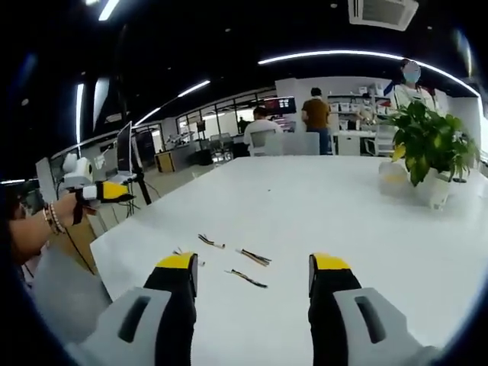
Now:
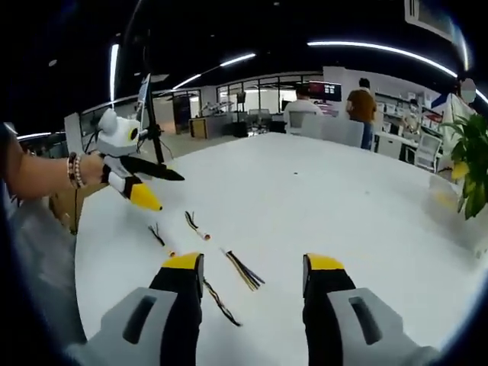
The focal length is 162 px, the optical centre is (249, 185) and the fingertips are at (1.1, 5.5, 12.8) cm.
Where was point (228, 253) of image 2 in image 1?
[242, 250]
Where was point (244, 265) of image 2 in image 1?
[256, 255]
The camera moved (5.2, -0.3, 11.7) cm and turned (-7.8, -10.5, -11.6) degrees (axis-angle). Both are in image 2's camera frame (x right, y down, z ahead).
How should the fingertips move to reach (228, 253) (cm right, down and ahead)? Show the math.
In image 1: (242, 250)
Lens distortion: small
With the camera's turn undone = (242, 250) rotated by (7.8, 10.5, 11.6) degrees = (261, 226)
Shift in x = 261 − 228 = 33 px
Pixels from centre = 261 − 249 = 12 px
Depth = (focal length × move right − pixels from centre × move ahead) ÷ shift = (162 × 5.2 − 12 × 11.7) ÷ 33 = (842.4 − 140.4) ÷ 33 = 702 ÷ 33 = 21.3 cm
Right of the camera ≈ -3.0 cm
Down from the camera ≈ 9.5 cm
Offset = (right, down, depth) − fingertips = (-3.0, 9.5, 21.3) − (1.1, 5.5, 12.8) = (-4.1, 4.0, 8.5) cm
If I closed now, would that point be between the fingertips? no
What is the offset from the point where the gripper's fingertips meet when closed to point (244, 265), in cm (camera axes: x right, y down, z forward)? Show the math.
In image 1: (256, 255)
Lens distortion: small
With the camera's turn undone = (256, 255) rotated by (7.8, 10.5, 11.6) degrees = (273, 234)
Shift in y = 234 − 265 = -31 px
Pixels from centre = 234 − 185 = 49 px
Depth = (focal length × move down − pixels from centre × move ahead) ÷ shift = (162 × (-0.3) − 49 × 11.7) ÷ (-31) = (-48.6 − 573.3) ÷ (-31) = -621.9 ÷ (-31) = 20.1 cm
Right of the camera ≈ -0.7 cm
Down from the camera ≈ 10.9 cm
Offset = (right, down, depth) − fingertips = (-0.7, 10.9, 20.1) − (1.1, 5.5, 12.8) = (-1.8, 5.4, 7.3) cm
If I closed now, would that point be between the fingertips? no
